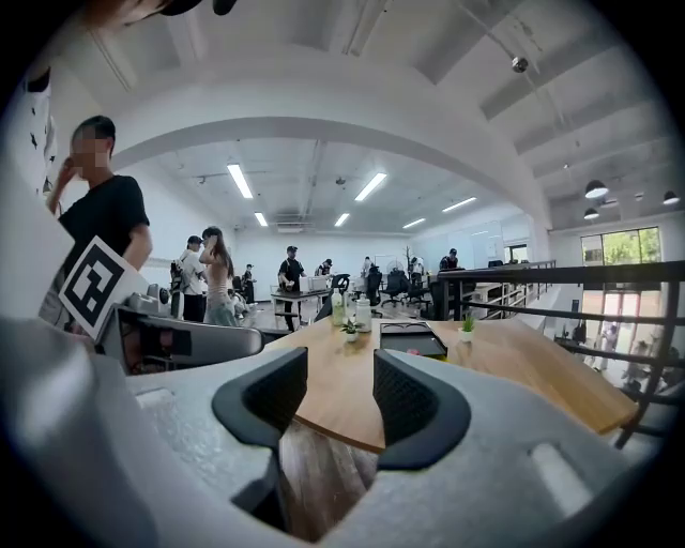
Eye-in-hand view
1. Depth estimate for the point at (325, 285), please.
2.90 metres.
2. How far from the camera would you say the box @ (412, 338) is?
0.53 metres.
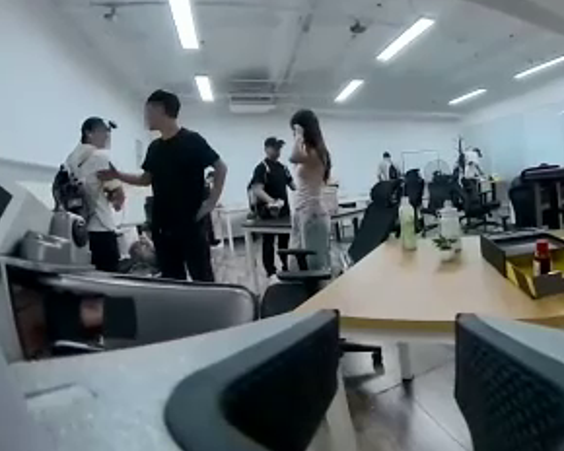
3. Depth estimate for the point at (226, 148), please.
6.21 metres.
4. How far from the camera would you say the point at (267, 76) is?
5.58 metres.
